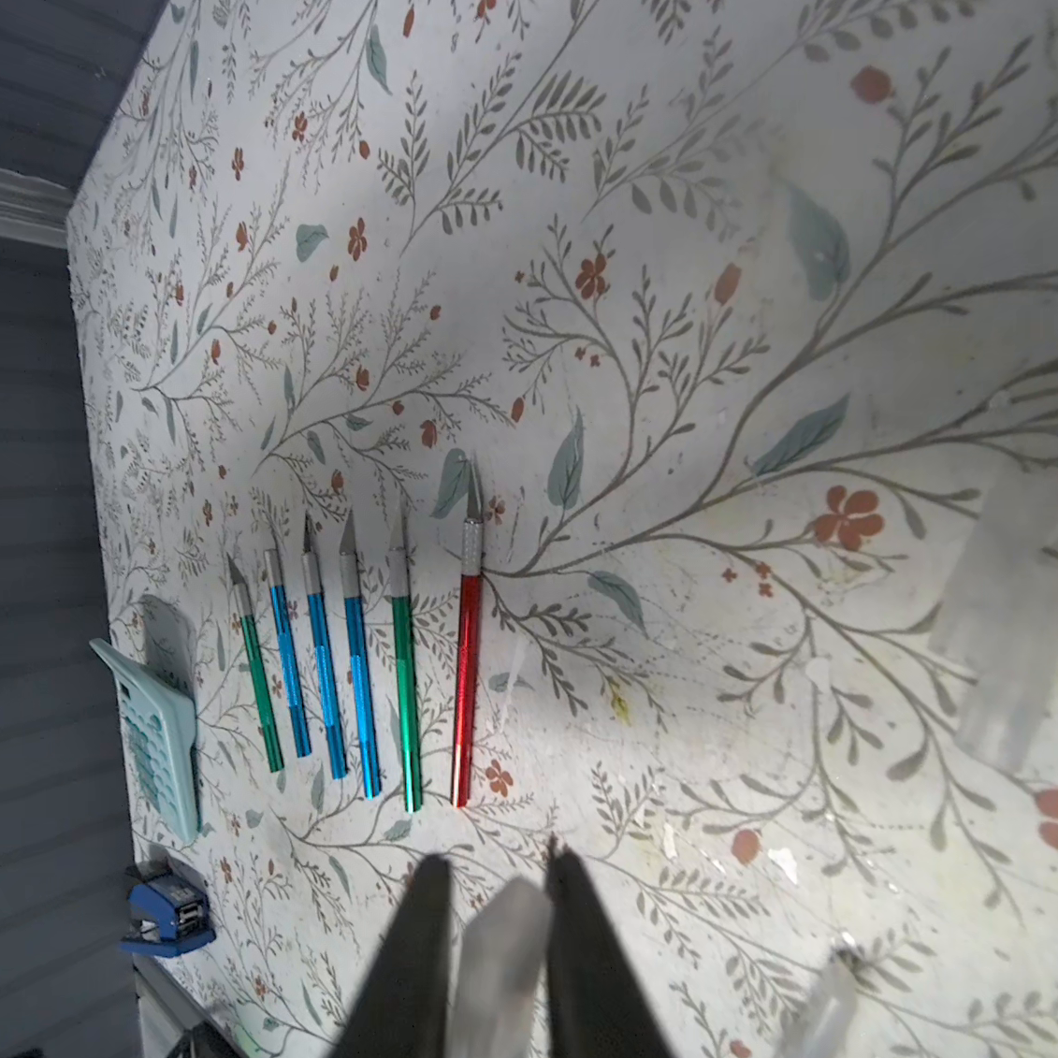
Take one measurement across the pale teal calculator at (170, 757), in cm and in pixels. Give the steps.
Real span ≈ 13.9 cm
Endpoints: (138, 661), (198, 837)
Apparent span = √((198 - 138)² + (837 - 661)²) = 186 px
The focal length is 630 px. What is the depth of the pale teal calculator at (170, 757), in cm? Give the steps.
Distance from the camera = focal length × real span / apparent span = 630 × 13.9 / 186 = 47.1 cm
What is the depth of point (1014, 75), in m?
0.13
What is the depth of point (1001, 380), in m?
0.14
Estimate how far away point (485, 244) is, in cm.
24.0
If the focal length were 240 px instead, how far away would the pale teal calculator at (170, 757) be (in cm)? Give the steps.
Distance from the camera = focal length × real span / apparent span = 240 × 13.9 / 186 = 17.9 cm
